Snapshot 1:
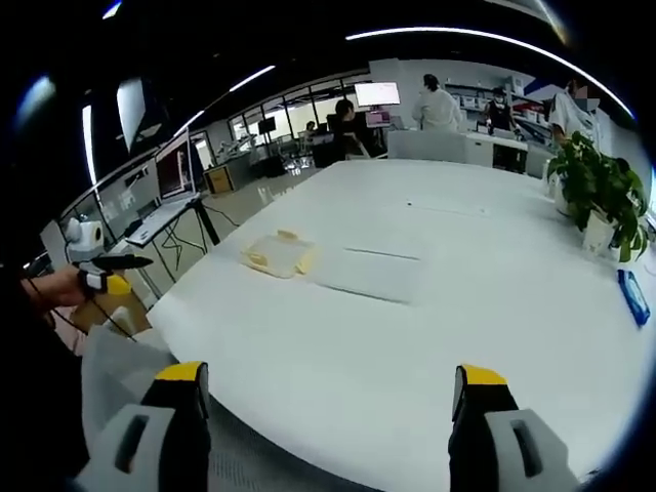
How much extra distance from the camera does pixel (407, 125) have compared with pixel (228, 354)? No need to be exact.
Just about 326 centimetres.
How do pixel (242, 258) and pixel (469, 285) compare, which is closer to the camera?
I'd say pixel (469, 285).
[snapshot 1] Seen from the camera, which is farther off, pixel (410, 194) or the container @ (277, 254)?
I think pixel (410, 194).
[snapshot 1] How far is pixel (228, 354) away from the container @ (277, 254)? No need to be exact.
About 24 centimetres.
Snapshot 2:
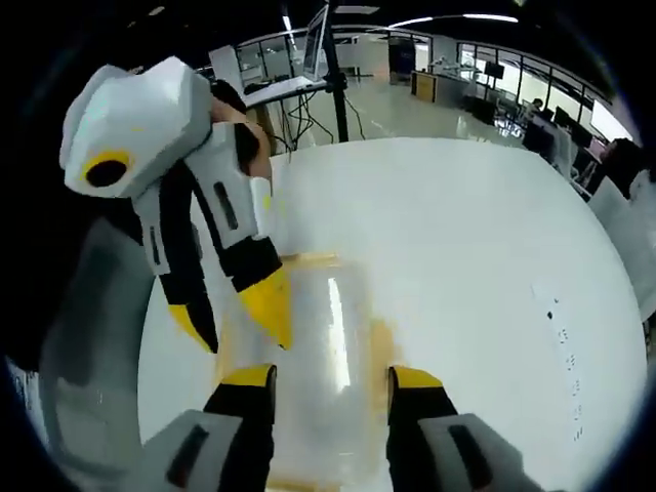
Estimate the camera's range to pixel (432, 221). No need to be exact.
Looks like 29 centimetres.
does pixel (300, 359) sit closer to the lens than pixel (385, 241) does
Yes.
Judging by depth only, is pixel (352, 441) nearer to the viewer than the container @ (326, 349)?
Yes.
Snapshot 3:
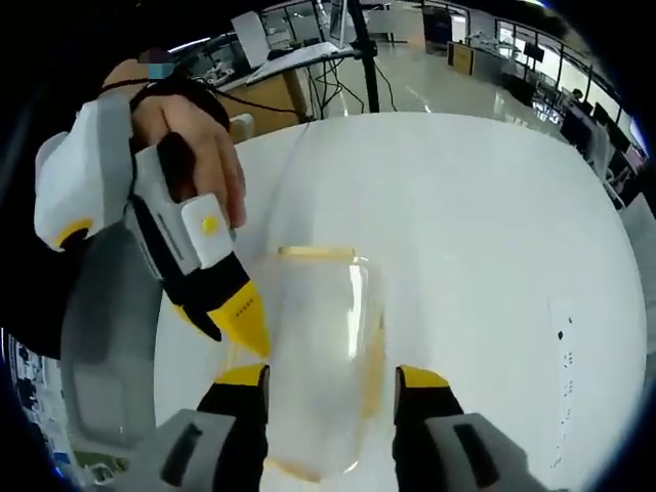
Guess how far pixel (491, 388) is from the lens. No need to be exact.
Looks like 15 centimetres.
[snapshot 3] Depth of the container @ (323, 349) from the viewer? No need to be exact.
Roughly 21 centimetres from the viewpoint.
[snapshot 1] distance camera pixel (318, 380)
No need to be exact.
Looks like 23 centimetres.
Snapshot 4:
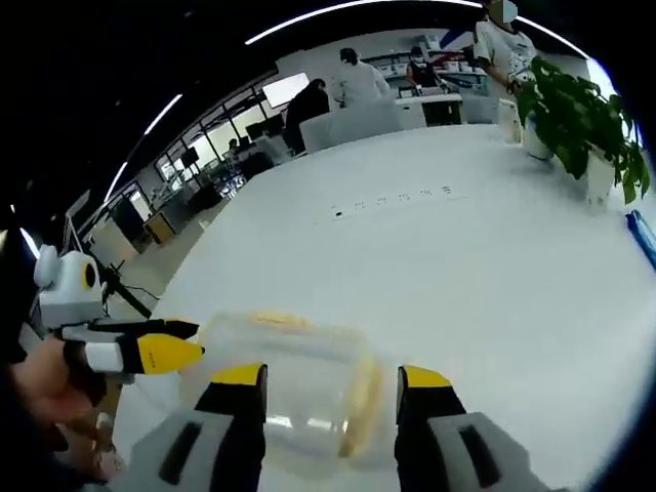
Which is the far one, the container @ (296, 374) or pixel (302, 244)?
Pixel (302, 244) is further away.
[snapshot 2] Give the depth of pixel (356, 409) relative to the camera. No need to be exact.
Looks like 16 centimetres.
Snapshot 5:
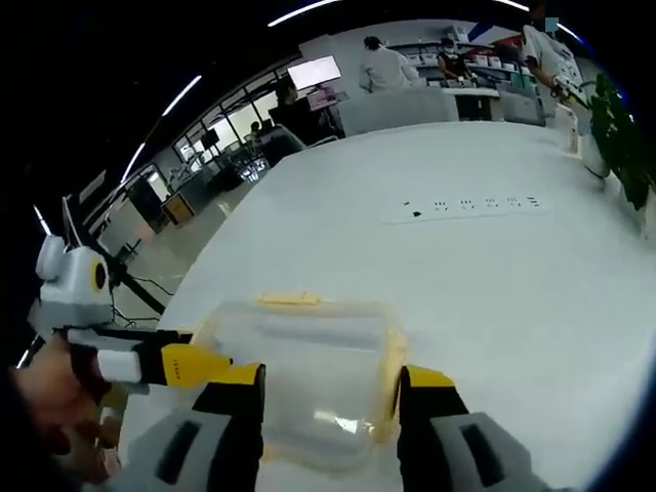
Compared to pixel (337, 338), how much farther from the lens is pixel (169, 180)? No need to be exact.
I'd say 353 centimetres.
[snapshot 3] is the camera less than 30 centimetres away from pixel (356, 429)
Yes.
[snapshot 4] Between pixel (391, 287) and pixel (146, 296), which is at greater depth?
My answer is pixel (146, 296).
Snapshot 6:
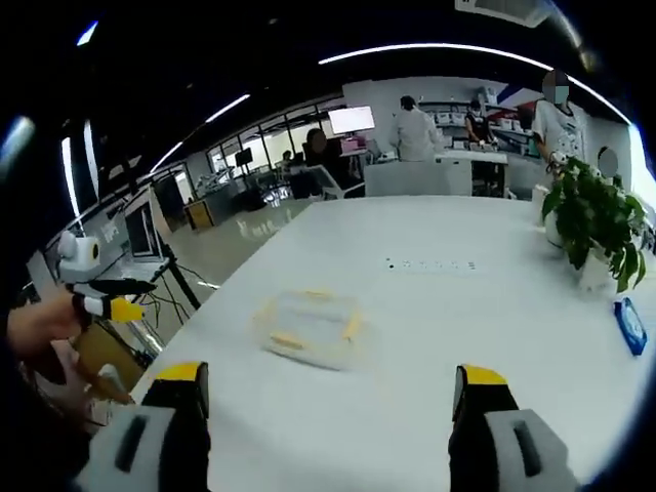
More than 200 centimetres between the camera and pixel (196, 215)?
Yes.
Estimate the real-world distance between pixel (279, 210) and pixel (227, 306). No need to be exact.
Just about 369 centimetres.
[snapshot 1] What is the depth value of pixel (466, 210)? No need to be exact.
Depth: 48 centimetres.
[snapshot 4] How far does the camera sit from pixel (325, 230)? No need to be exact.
That's 38 centimetres.
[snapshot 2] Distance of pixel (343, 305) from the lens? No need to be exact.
Somewhere near 23 centimetres.
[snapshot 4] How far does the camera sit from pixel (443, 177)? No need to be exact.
38 centimetres or so.
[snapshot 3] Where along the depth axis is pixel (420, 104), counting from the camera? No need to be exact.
Around 181 centimetres.
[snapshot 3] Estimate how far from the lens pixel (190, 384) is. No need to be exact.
Depth: 21 centimetres.
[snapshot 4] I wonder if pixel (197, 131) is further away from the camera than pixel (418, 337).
Yes.
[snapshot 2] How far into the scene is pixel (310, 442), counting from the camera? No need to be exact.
Roughly 15 centimetres from the viewpoint.
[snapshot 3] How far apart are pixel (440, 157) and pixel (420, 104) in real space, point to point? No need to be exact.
I'd say 238 centimetres.
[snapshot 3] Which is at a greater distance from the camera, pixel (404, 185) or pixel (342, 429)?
Pixel (404, 185), by depth.
